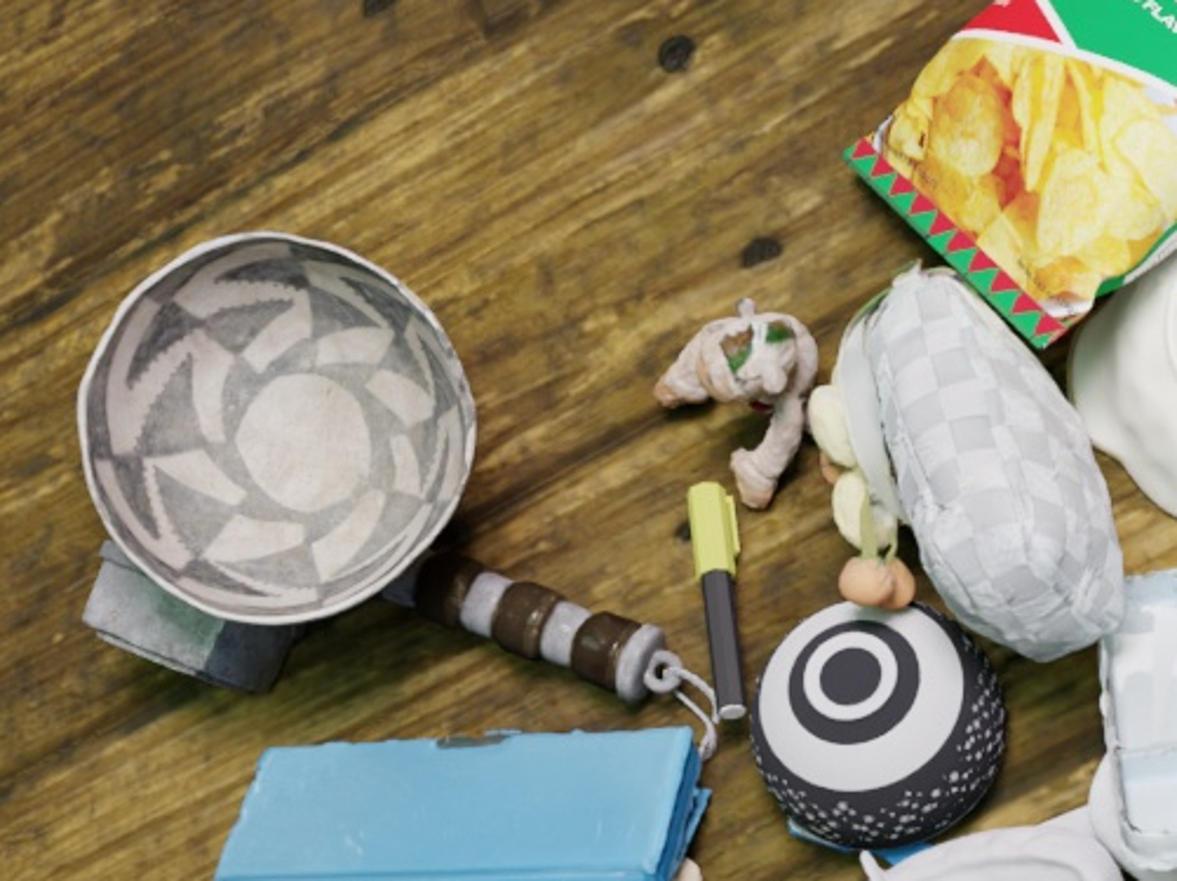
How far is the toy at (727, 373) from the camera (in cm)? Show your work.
Edge pixels: (691, 338), (792, 462)
True span ≈ 7.6 cm
Span in the image = √((792 - 691)² + (462 - 338)²) = 160 px
Focal length ≈ 2160 px
Distance = focal length · true span / span in the image = 2160 · 7.6 / 160 = 102.6 cm
